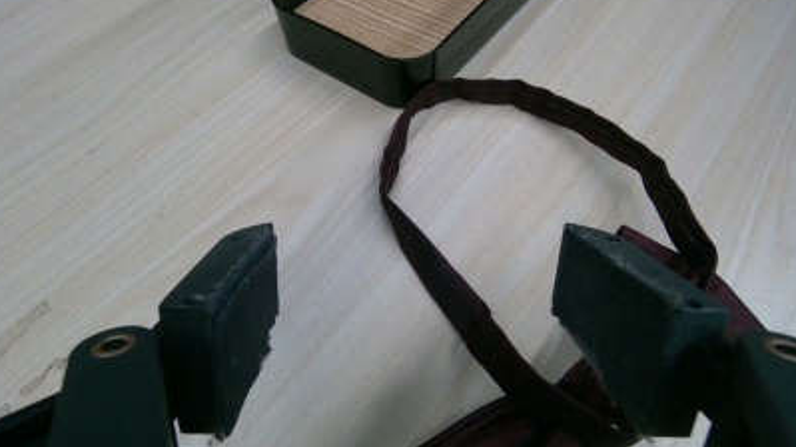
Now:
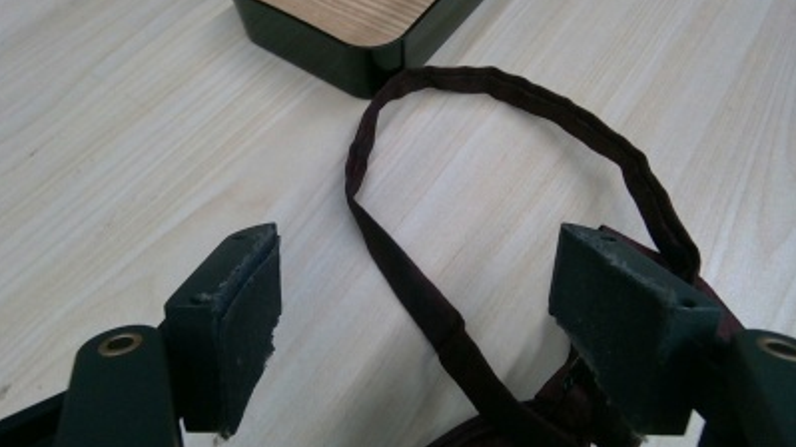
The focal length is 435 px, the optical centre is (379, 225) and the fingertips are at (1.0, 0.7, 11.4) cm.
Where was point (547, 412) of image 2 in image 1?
[570, 395]
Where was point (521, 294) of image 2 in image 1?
[544, 290]
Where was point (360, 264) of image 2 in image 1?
[391, 258]
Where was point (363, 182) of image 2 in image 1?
[395, 183]
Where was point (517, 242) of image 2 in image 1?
[541, 242]
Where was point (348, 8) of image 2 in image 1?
[383, 26]
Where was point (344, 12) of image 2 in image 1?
[379, 29]
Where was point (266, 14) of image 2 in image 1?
[307, 30]
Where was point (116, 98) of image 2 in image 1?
[168, 104]
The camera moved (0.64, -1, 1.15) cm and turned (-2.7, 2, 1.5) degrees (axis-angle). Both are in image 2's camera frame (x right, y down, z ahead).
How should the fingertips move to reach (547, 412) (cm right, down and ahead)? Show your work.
Match in image 1: (570, 395)
Lens distortion: small
Without the rotation = (570, 395) rotated by (2.7, -2, -1.5) degrees = (553, 365)
Shift in y = 365 - 412 = -47 px
Pixels from centre = 365 - 225 = 140 px
Depth = (focal length * move down - pixels from centre * move ahead) / shift = (435 * (-1) - 140 * 1.15) / (-47) = (-435 - 161) / (-47) = -596 / (-47) = 12.7 cm
Right of the camera = (x - centre x) * depth / focal length = (547 - 379) * 12.7 / 435 = 4.9 cm
Down from the camera = (y - centre y) * depth / focal length = (412 - 225) * 12.7 / 435 = 5.5 cm
From the fingertips = (right, down, depth) - fingertips = (4.9, 5.5, 12.7) - (1.0, 0.7, 11.4) = (3.9, 4.8, 1.3) cm
If I closed now, would that point be between the fingertips? no
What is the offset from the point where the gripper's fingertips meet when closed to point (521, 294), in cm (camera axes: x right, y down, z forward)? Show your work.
Match in image 1: (544, 290)
Lens distortion: small
Without the rotation = (544, 290) rotated by (2.7, -2, -1.5) degrees = (527, 264)
Shift in y = 264 - 294 = -30 px
Pixels from centre = 264 - 225 = 39 px
Depth = (focal length * move down - pixels from centre * move ahead) / shift = (435 * (-1) - 39 * 1.15) / (-30) = (-435 - 44.85) / (-30) = -479.85 / (-30) = 16.0 cm
Right of the camera = (x - centre x) * depth / focal length = (521 - 379) * 16.0 / 435 = 5.2 cm
Down from the camera = (y - centre y) * depth / focal length = (294 - 225) * 16.0 / 435 = 2.5 cm
From the fingertips = (right, down, depth) - fingertips = (5.2, 2.5, 16.0) - (1.0, 0.7, 11.4) = (4.2, 1.8, 4.6) cm
If I closed now, would that point be between the fingertips? no
